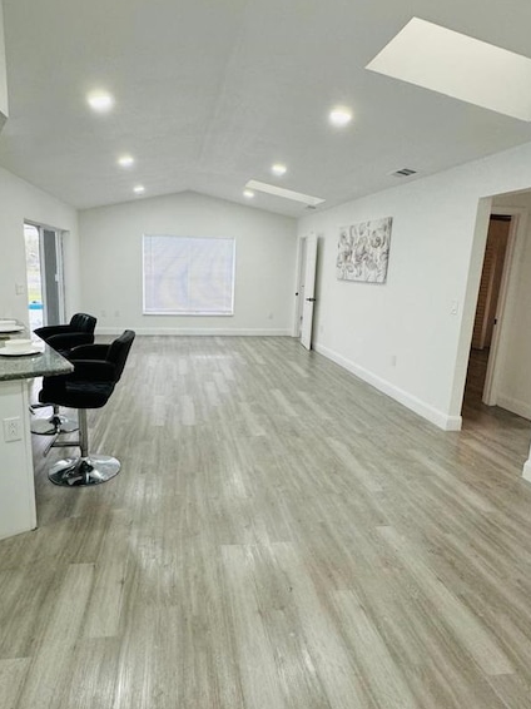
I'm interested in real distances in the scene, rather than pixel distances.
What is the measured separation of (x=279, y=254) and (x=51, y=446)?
6.51 meters

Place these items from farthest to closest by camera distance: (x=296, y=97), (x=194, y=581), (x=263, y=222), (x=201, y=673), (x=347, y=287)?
(x=263, y=222) → (x=347, y=287) → (x=296, y=97) → (x=194, y=581) → (x=201, y=673)

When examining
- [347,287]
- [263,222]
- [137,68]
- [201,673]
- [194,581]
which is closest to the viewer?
[201,673]

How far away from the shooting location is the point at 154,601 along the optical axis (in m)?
1.89

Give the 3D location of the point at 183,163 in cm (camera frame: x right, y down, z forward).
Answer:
(-113, -258, 567)

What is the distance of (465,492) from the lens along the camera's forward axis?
312 centimetres

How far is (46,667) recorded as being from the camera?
152cm

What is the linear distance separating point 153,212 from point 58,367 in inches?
253

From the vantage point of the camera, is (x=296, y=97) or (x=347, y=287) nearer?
(x=296, y=97)

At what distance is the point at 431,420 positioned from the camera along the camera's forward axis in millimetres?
4463

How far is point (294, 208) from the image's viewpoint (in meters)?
7.68

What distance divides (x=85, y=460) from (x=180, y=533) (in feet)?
3.10

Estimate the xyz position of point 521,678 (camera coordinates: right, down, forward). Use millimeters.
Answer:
(932, 1200, 1743)

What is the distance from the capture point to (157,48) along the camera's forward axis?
2495 mm

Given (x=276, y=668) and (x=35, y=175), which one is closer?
(x=276, y=668)

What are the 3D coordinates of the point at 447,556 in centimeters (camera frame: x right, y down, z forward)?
(94, 106, 241)

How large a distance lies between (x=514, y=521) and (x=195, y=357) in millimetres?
4752

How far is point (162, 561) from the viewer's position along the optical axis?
2140 millimetres

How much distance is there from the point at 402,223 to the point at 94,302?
569 centimetres

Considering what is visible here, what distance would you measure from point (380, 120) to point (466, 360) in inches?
87.6

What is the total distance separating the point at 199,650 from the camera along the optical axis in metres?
1.68

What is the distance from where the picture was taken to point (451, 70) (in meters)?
2.82

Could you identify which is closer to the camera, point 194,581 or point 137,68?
point 194,581
